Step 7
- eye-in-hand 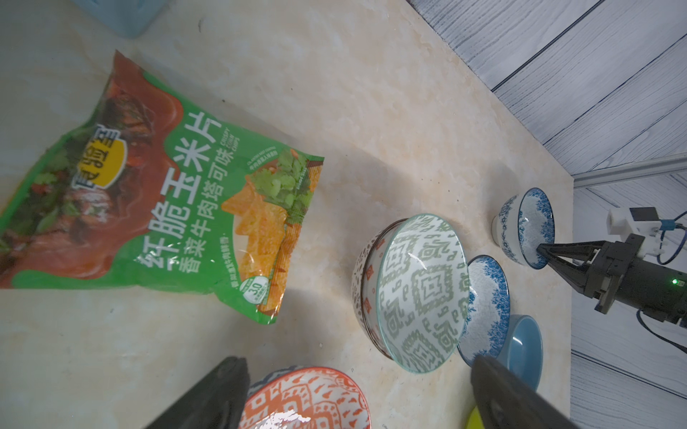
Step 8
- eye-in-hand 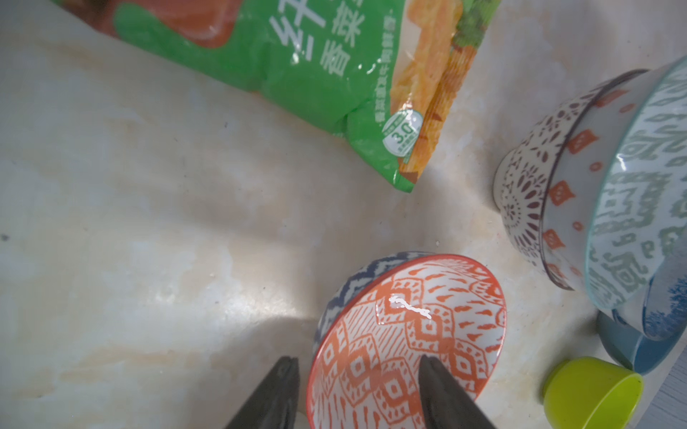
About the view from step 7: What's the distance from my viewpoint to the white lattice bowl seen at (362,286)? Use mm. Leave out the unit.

181

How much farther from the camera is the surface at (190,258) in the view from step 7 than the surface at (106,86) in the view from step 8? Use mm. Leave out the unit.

43

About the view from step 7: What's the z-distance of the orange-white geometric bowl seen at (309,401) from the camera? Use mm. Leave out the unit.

185

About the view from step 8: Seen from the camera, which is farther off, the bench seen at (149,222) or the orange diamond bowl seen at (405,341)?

orange diamond bowl

